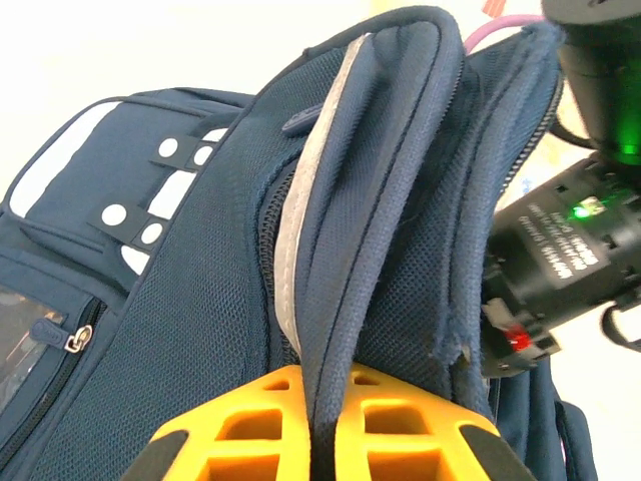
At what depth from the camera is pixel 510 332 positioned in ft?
0.499

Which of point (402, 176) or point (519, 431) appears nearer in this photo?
point (402, 176)

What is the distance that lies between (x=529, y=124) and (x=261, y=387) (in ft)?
0.256

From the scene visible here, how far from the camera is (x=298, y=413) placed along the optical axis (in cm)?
6.8

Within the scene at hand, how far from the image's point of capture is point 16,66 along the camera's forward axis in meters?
0.450

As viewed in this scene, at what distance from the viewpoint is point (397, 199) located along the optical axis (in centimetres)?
7.1

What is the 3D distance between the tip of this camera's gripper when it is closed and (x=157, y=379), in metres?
0.069

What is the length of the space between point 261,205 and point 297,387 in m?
0.057

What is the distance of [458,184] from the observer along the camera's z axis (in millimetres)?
76

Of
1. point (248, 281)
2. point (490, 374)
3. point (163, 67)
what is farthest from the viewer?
point (163, 67)

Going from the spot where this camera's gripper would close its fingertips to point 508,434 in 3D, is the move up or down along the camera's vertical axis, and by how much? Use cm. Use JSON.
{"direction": "down", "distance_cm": 9.0}

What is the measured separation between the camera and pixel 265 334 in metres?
0.109

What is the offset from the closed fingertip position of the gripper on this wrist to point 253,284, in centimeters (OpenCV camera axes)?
(-2.0, -2.2, 2.2)

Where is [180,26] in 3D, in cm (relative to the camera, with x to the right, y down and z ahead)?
(-17.6, -27.6, 50.3)

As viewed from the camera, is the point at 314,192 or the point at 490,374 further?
the point at 490,374

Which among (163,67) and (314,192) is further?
(163,67)

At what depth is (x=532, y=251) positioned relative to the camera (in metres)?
0.144

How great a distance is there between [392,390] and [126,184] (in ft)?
0.881

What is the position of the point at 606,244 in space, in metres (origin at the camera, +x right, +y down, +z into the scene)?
(0.100, 0.001, 0.135)

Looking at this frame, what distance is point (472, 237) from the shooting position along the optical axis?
7.2cm

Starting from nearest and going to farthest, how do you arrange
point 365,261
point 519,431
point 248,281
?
point 365,261, point 248,281, point 519,431

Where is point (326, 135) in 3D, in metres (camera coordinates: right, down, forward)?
(0.002, -0.025, 0.092)

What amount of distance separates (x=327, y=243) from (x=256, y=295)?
0.038m

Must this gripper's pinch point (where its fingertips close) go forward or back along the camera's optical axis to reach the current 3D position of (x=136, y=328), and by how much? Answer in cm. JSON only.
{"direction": "forward", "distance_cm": 4.8}

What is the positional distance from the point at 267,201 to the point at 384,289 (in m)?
0.049

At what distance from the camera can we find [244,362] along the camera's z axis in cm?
11.4
